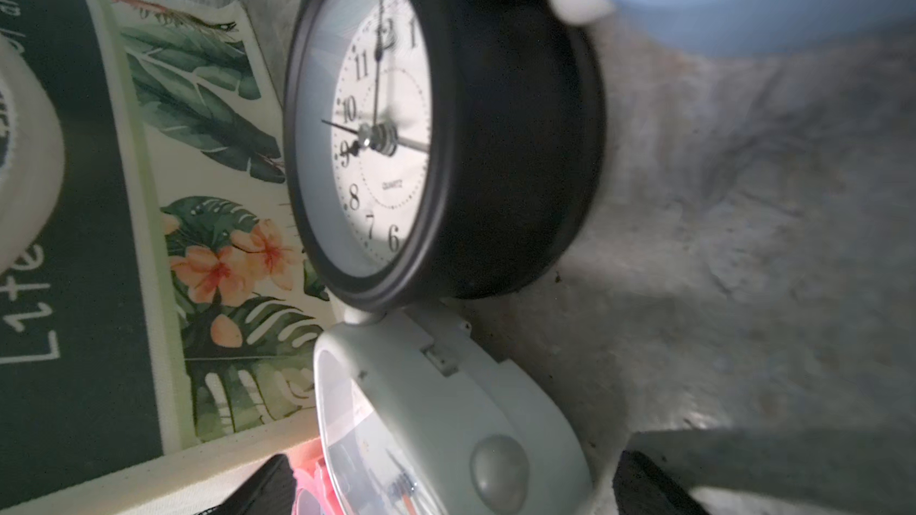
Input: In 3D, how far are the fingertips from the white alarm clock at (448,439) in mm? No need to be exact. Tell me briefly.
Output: Something like 20 millimeters.
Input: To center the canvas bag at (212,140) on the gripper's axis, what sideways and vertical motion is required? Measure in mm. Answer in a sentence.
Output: It's 129 millimeters left and 57 millimeters up in the gripper's frame.
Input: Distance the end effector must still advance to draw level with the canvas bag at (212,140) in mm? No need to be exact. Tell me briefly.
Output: Close to 140 millimeters.
